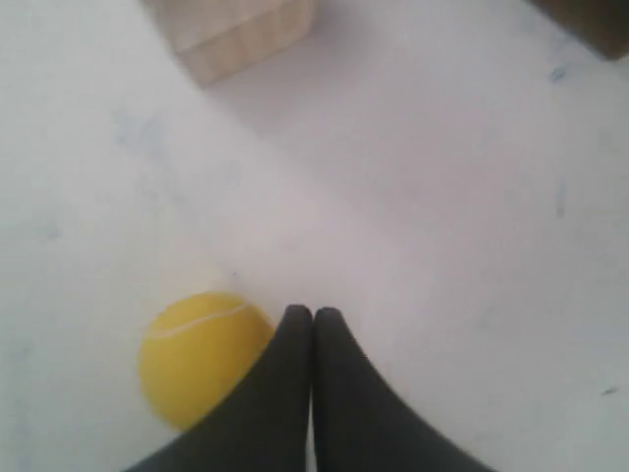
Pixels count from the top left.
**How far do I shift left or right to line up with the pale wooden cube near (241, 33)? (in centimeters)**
left 2.5

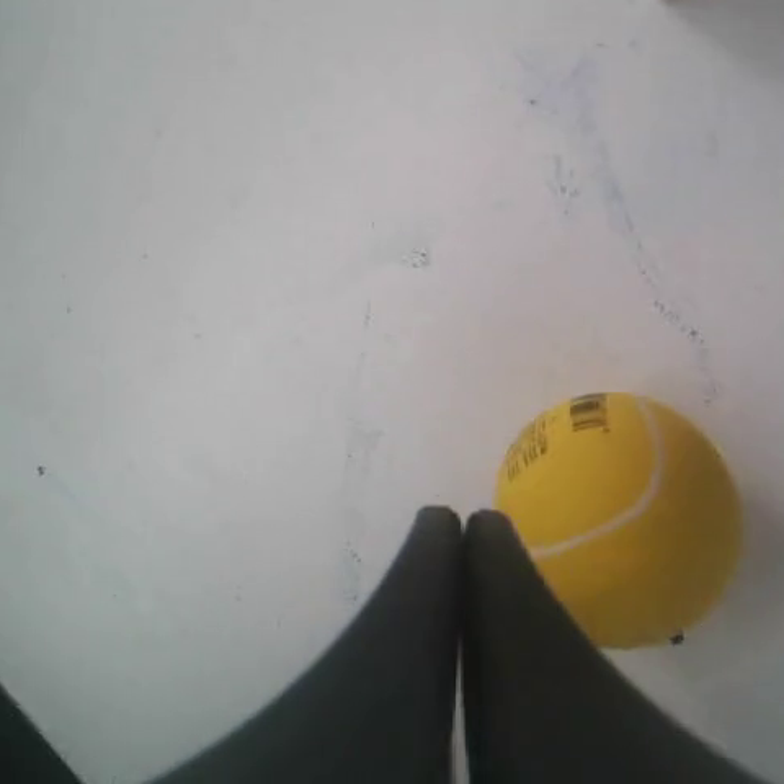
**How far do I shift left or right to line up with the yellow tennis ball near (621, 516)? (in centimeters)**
right 3.2

